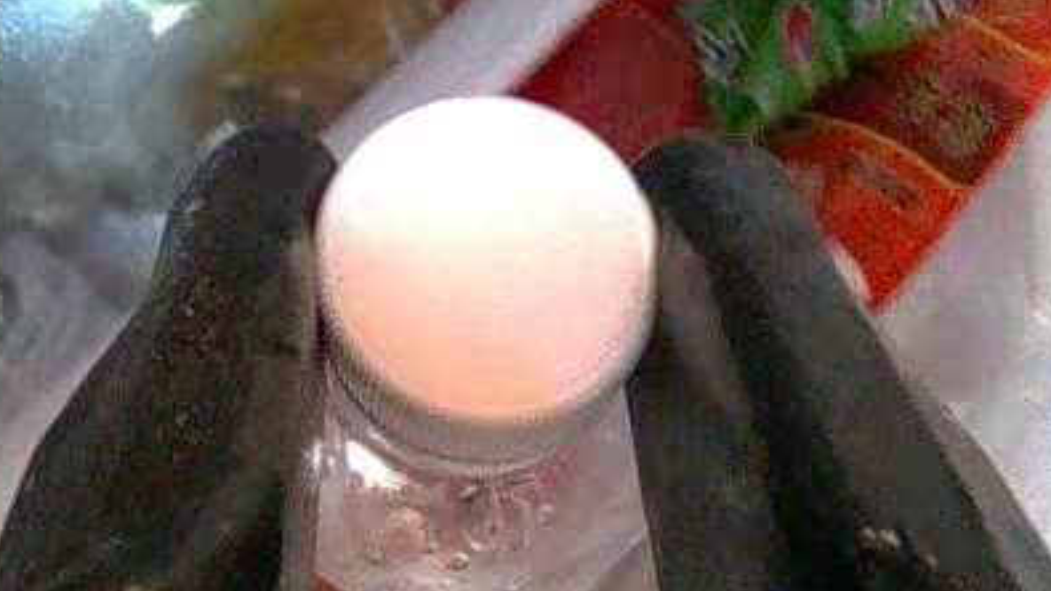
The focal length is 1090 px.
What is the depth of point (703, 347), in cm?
7.6
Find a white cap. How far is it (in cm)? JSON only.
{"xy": [482, 232], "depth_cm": 8.5}
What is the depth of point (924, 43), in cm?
45.4
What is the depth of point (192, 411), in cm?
6.3
